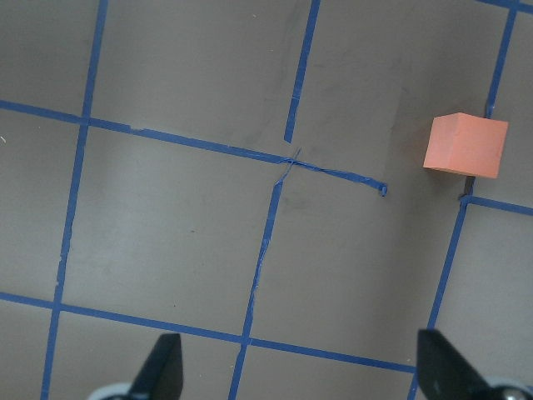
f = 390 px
How far is the orange block near [465, 146] from where the picture was taken? No need to be exact. Tell me briefly.

Looks like 43 centimetres.

Relative to where the hand is now, is the orange block near [465, 146] left or right? Tell me briefly.

Right!

